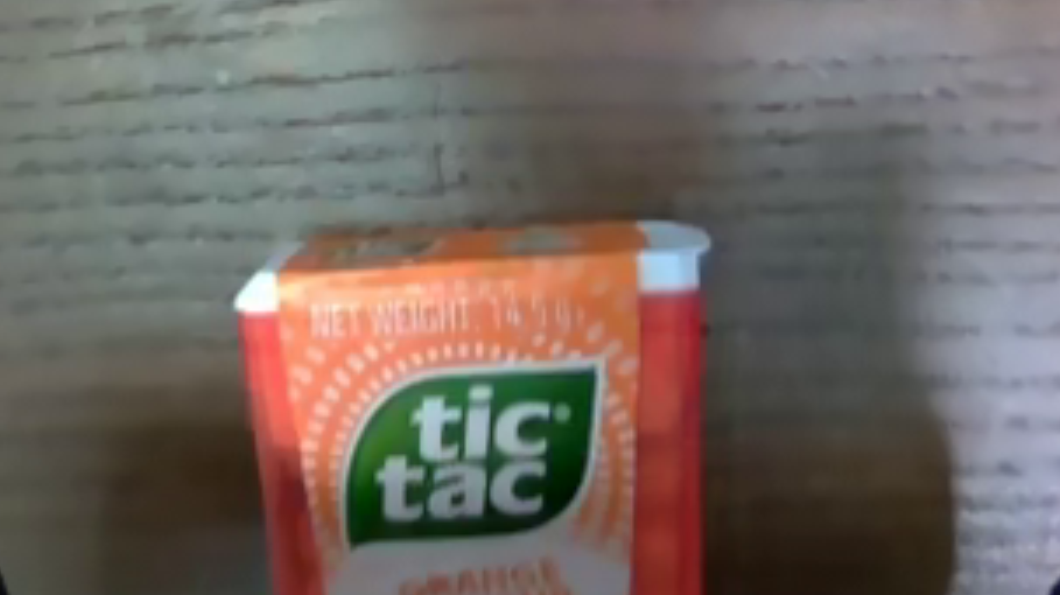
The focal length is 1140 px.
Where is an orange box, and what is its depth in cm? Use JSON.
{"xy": [474, 358], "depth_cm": 9.1}
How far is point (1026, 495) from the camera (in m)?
0.107
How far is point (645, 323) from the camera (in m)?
0.091
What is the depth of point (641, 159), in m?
0.103
